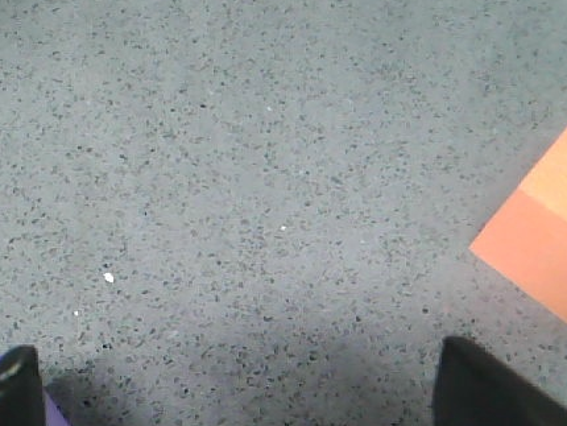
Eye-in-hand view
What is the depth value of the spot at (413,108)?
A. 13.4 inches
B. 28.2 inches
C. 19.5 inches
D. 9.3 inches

A.

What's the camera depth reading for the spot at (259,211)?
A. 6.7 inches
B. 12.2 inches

B.

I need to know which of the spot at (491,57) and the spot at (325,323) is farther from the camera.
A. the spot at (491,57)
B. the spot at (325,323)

A.

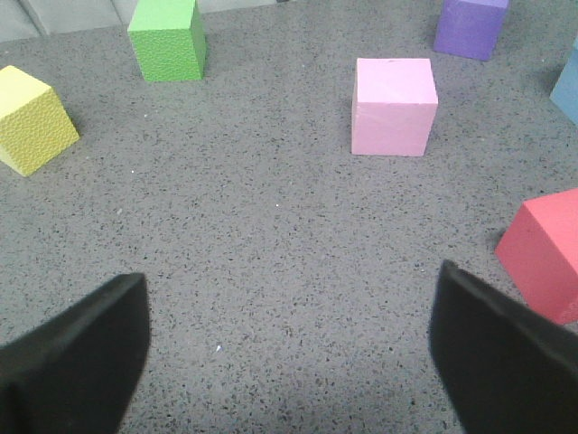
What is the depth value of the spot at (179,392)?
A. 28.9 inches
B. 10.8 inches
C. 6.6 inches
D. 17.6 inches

B.

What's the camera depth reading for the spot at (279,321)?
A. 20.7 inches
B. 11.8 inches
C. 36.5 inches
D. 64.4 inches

B.

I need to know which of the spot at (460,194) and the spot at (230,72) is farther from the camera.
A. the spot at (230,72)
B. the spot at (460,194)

A.

